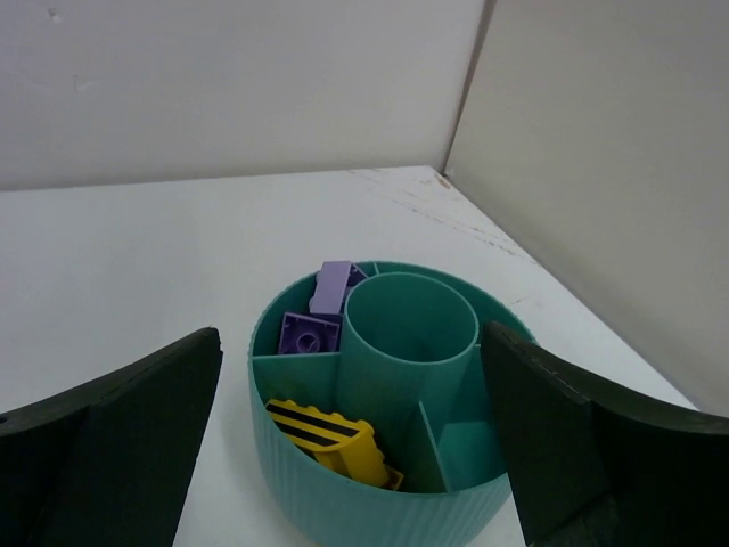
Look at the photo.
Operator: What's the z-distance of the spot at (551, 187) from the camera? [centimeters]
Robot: 49.1 cm
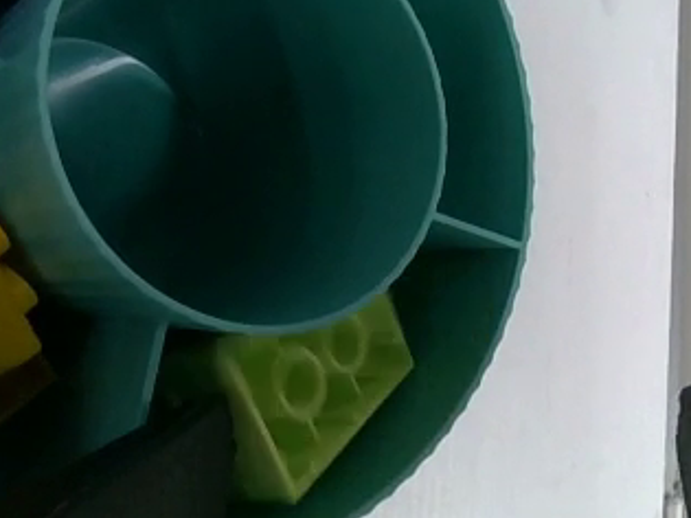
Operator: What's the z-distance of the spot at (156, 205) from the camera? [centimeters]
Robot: 20.9 cm
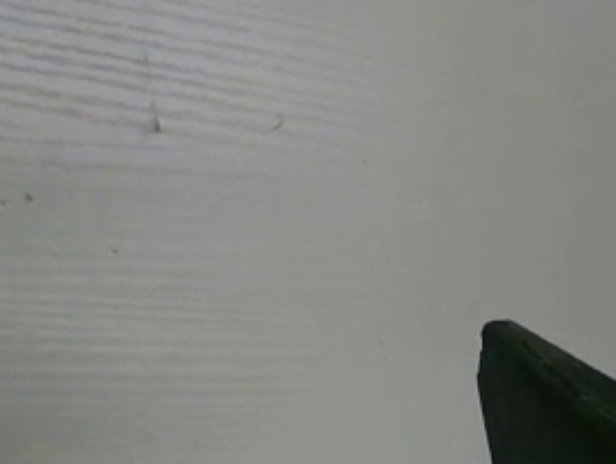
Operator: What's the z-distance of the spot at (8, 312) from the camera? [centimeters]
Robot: 24.4 cm
